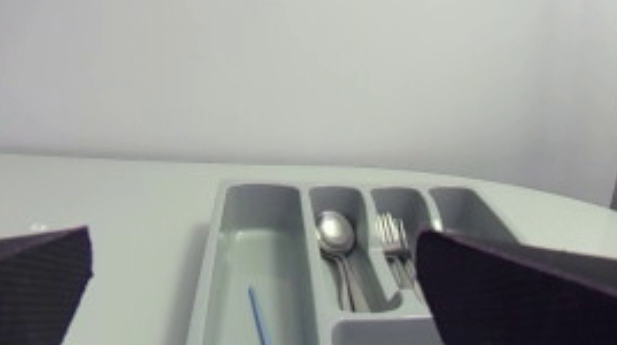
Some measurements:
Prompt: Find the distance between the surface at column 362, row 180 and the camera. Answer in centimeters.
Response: 75.3 cm

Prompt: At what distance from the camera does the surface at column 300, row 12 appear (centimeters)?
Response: 75.7 cm

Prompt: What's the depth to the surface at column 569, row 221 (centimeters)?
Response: 62.0 cm

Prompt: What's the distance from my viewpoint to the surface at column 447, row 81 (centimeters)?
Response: 81.7 cm

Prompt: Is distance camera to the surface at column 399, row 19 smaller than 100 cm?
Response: yes

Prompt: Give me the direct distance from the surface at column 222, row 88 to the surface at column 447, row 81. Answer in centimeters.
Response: 36.0 cm

